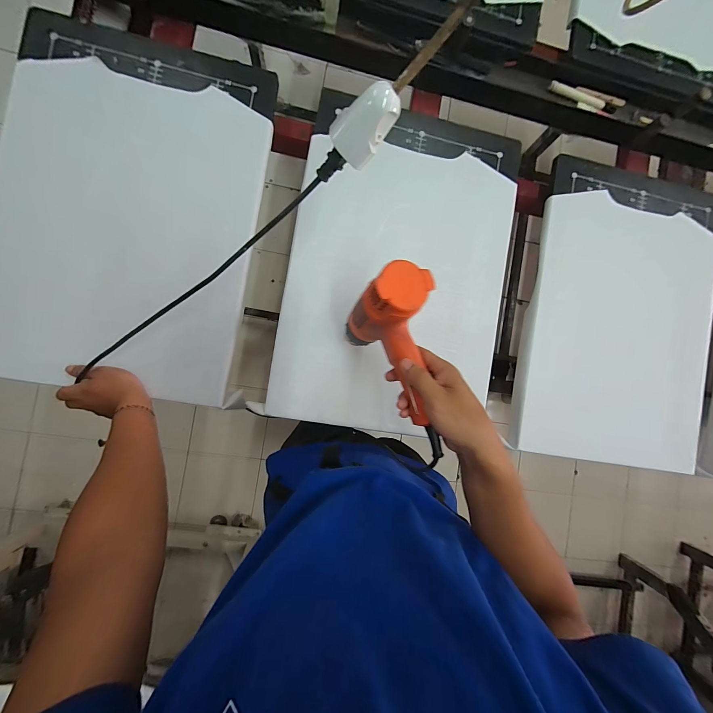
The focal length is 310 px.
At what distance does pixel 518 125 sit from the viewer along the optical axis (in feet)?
5.361

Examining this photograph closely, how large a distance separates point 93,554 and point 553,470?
197.3 centimetres

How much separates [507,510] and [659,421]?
0.655 m

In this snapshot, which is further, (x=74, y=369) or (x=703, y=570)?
(x=703, y=570)

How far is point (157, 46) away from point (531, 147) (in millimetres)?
1709

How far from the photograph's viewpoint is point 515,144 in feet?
1.978

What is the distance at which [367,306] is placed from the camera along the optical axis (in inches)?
14.46

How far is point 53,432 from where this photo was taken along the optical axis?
142.8 cm

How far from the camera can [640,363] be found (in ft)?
2.391

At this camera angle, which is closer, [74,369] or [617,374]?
[74,369]

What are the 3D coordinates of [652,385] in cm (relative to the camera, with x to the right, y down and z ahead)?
(68.7, 6.7, 70.9)

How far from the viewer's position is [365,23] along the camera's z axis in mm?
567

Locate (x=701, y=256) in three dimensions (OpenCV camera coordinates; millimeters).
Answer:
(751, -216, 664)

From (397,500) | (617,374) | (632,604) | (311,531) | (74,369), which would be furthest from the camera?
(632,604)

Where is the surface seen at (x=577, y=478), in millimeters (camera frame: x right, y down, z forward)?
(1210, 666, 1671)

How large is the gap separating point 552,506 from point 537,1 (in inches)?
79.90

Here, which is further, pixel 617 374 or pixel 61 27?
pixel 617 374

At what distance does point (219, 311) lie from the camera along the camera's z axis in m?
0.520

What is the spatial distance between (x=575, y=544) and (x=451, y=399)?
6.542 ft

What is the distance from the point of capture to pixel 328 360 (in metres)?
0.562

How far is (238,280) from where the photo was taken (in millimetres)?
517

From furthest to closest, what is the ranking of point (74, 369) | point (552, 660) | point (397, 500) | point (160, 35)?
point (160, 35)
point (74, 369)
point (397, 500)
point (552, 660)

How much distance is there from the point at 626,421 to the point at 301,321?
32.71 inches
